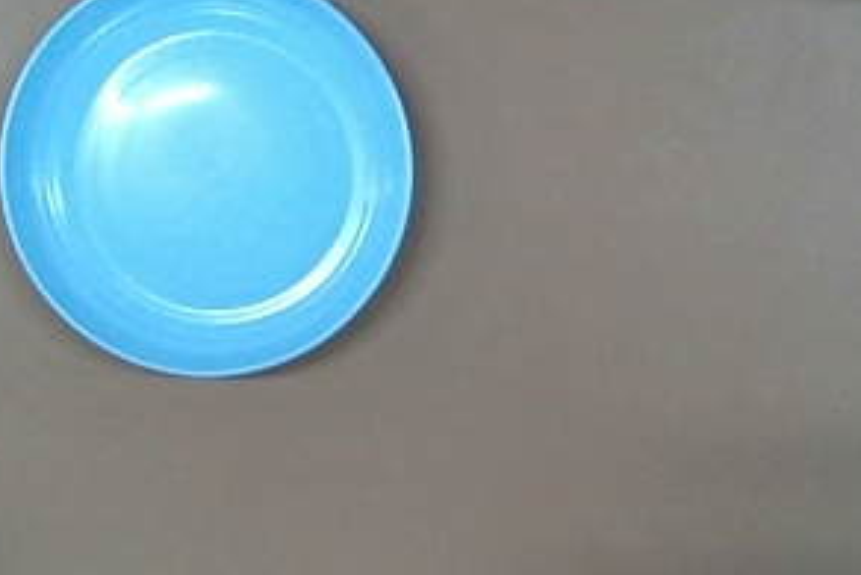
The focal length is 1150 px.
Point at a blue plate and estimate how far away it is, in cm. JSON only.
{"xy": [207, 145], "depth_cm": 56.5}
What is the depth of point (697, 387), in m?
0.58
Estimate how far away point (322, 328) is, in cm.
55.8
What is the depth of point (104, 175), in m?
0.56
